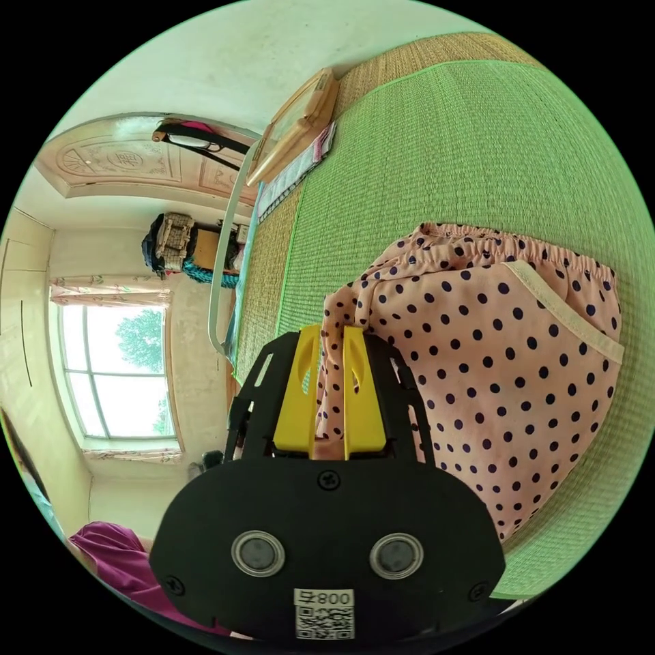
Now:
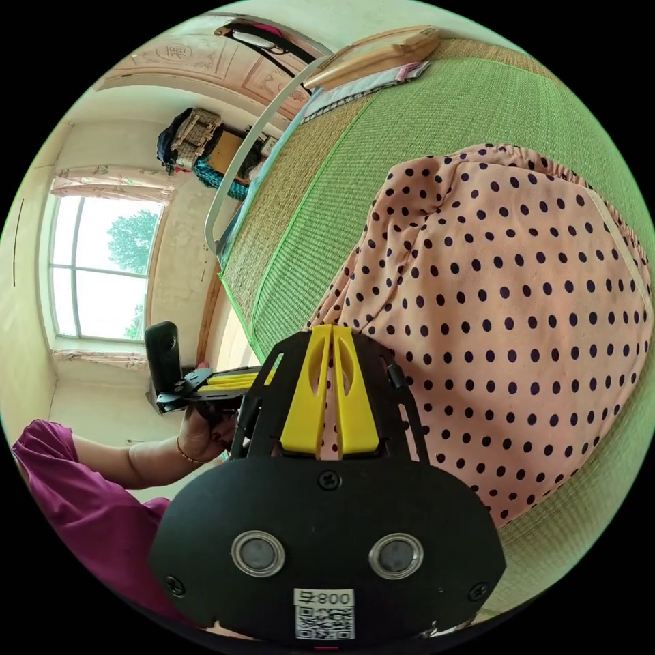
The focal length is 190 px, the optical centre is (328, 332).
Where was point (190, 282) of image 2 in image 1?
[207, 373]
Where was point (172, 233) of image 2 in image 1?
[180, 331]
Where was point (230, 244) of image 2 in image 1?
[235, 345]
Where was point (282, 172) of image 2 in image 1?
[257, 276]
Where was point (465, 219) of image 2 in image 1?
[386, 325]
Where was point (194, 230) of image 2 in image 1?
[199, 325]
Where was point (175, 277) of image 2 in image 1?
[191, 371]
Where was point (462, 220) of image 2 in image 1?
[385, 327]
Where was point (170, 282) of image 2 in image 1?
[188, 376]
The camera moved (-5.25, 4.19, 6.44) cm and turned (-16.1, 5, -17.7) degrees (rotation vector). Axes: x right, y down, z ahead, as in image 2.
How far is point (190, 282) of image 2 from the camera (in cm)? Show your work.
In image 1: (207, 373)
Lens distortion: too large to triangulate
Estimated depth ≈ 225.4 cm
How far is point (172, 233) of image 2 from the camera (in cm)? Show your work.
In image 1: (180, 331)
Lens distortion: too large to triangulate
Estimated depth ≈ 173.3 cm
